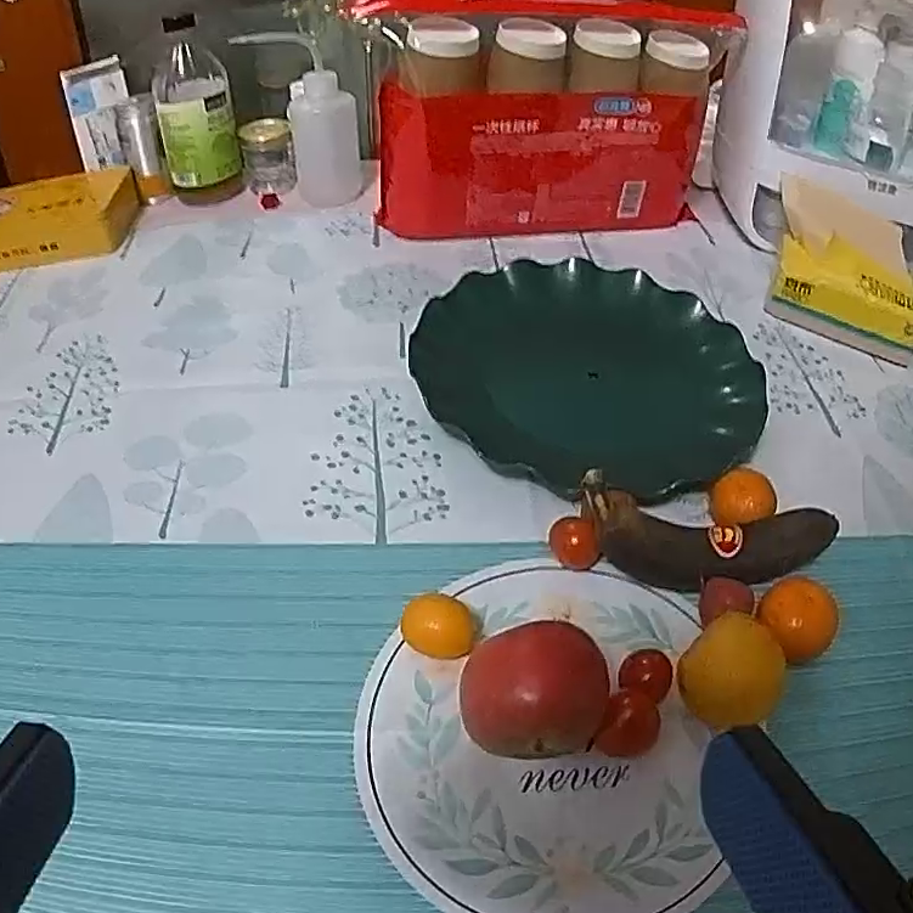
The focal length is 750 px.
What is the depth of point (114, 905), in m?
0.291
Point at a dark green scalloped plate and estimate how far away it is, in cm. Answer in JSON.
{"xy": [568, 367], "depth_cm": 48.9}
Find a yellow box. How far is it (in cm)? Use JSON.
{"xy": [75, 214], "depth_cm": 60.3}
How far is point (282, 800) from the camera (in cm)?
32.4
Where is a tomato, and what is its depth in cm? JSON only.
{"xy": [649, 670], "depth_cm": 33.2}
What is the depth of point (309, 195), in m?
0.662
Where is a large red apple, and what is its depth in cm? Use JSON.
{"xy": [535, 686], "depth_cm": 29.2}
